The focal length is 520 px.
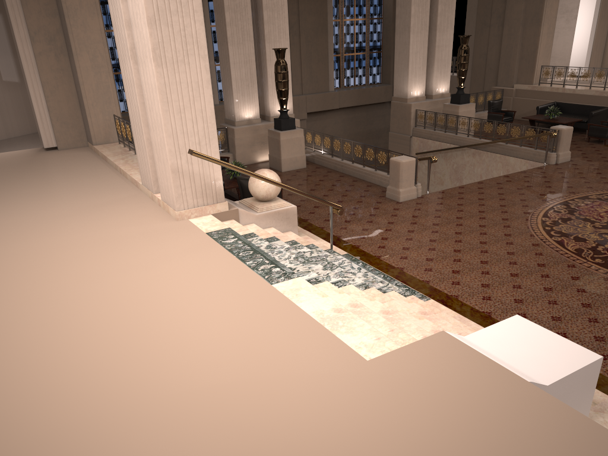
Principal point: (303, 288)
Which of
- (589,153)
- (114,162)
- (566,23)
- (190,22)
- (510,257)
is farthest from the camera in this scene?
(566,23)

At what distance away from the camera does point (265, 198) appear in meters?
7.81

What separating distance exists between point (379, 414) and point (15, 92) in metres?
18.5

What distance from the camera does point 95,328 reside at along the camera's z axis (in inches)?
179

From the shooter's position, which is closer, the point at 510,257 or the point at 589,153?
the point at 510,257

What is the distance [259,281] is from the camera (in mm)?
5230

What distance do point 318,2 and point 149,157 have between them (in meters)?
16.2

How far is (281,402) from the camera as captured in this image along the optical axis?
3527mm

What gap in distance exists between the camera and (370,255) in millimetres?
8138

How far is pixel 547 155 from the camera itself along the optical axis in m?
12.5

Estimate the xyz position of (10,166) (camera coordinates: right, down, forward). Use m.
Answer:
(-5.90, -2.44, 10.51)

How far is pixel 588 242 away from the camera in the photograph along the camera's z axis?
821 centimetres

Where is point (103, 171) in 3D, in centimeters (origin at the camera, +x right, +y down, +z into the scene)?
(-376, -218, 978)

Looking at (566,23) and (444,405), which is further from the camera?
(566,23)

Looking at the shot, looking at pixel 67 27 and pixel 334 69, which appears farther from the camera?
pixel 334 69

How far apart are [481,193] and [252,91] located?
6536 millimetres

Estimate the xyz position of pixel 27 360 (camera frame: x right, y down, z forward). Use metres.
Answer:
(-2.19, 0.57, 4.13)

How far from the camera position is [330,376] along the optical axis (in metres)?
3.76

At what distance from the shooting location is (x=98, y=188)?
28.5 feet

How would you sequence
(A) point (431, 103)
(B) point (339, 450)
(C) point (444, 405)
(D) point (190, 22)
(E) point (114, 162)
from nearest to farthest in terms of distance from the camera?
(B) point (339, 450)
(C) point (444, 405)
(D) point (190, 22)
(E) point (114, 162)
(A) point (431, 103)

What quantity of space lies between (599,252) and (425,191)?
8999 mm

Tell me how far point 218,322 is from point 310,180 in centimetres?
825

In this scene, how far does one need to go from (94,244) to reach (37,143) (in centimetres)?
1191
